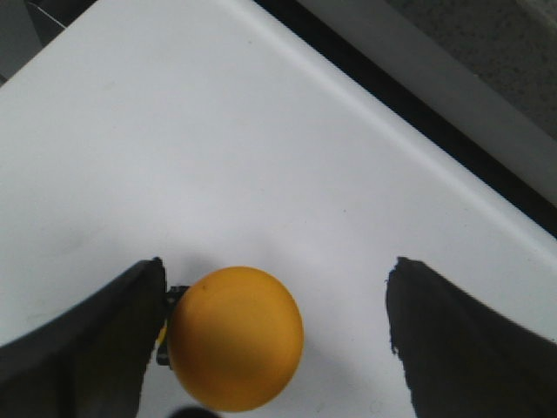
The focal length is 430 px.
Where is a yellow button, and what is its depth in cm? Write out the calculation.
Pixel: (235, 340)
Endpoints: (197, 281), (274, 396)
Apparent size = √((274 − 197)² + (396 − 281)²) = 138 px
True size ≈ 3.9 cm
Distance = focal length × true size ÷ apparent size = 430 × 3.9 ÷ 138 = 12.2 cm
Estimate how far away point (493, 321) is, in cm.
8.3
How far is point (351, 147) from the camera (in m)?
0.236
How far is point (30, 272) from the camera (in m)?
0.178
